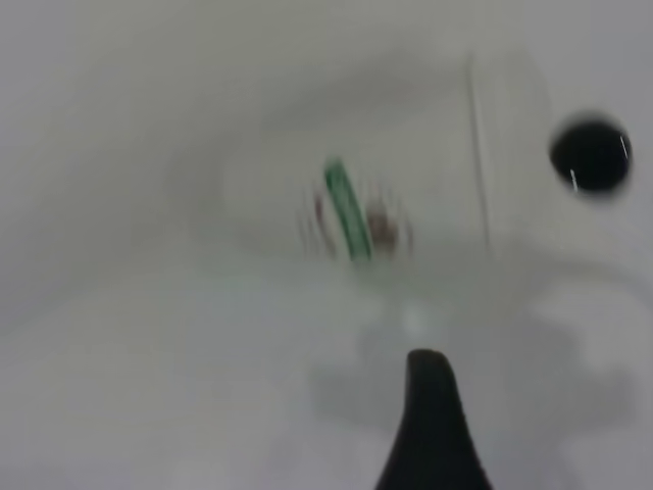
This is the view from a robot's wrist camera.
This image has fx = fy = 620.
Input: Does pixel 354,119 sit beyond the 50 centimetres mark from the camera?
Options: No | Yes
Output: No
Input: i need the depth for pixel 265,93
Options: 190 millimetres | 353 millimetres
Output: 353 millimetres
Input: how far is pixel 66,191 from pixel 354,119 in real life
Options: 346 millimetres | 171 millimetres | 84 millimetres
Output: 171 millimetres
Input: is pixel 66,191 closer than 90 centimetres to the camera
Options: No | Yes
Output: Yes
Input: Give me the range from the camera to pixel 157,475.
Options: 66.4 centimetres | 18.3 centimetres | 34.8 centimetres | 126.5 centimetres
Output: 34.8 centimetres
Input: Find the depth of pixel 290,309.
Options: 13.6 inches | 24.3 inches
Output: 13.6 inches
